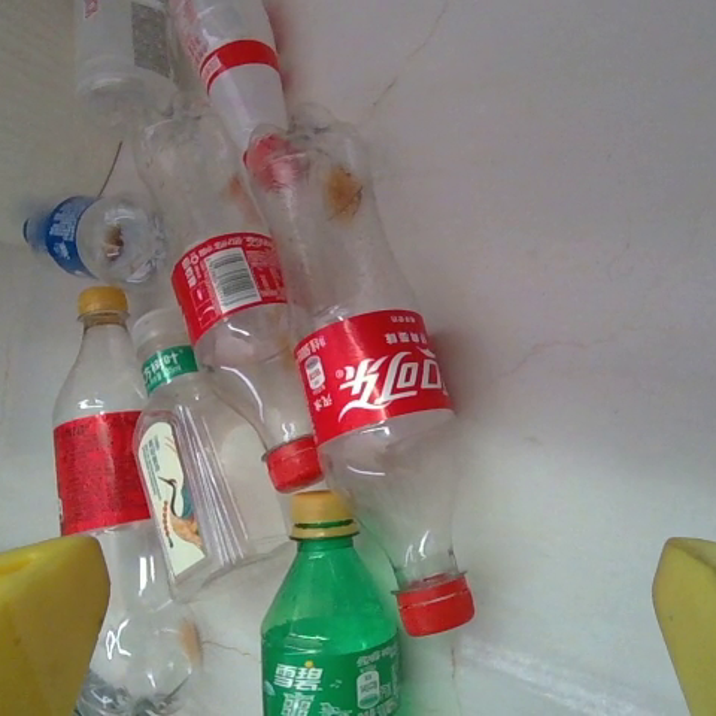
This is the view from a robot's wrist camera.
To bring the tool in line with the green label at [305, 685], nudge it left.
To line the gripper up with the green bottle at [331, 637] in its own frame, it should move 1.9cm to the left and 14.0cm down.
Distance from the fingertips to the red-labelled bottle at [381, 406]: 13.6cm.
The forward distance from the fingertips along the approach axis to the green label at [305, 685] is 8.2cm.
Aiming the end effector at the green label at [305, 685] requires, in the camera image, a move down.
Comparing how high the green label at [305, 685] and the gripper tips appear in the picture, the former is lower.
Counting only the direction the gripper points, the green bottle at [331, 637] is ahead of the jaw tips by 9.5cm.
